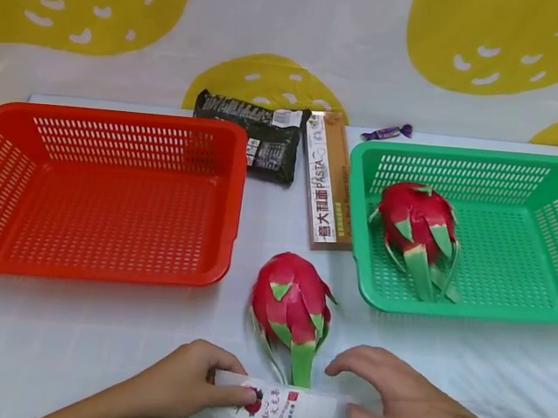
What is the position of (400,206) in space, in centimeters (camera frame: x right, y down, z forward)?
(16.0, -0.4, 53.2)

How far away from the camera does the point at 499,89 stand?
2.116 ft

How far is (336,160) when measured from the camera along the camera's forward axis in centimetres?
64.1

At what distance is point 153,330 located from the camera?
510 millimetres

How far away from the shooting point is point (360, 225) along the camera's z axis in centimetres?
48.9

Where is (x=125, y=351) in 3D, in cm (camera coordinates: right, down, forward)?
(-18.6, 19.3, 49.6)

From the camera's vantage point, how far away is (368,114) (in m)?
0.707

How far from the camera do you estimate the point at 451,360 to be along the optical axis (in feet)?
1.710

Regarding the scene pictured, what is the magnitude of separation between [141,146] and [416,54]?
0.444 meters

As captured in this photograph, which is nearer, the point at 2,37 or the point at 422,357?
the point at 422,357

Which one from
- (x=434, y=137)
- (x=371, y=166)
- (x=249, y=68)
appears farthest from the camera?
(x=434, y=137)

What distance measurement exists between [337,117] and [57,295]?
522 millimetres

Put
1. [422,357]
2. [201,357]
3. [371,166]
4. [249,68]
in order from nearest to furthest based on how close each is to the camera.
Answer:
[201,357] < [422,357] < [371,166] < [249,68]

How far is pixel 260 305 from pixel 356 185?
0.686 ft

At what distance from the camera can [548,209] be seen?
0.618 m

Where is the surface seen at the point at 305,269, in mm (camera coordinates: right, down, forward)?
(32, 81, 486)

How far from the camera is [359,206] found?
0.500 metres

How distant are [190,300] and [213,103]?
1.174 feet

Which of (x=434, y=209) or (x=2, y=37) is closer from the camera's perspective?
(x=434, y=209)

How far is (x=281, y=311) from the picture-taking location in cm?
44.7

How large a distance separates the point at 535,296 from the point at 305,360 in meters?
0.354

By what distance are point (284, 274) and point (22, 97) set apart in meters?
0.593
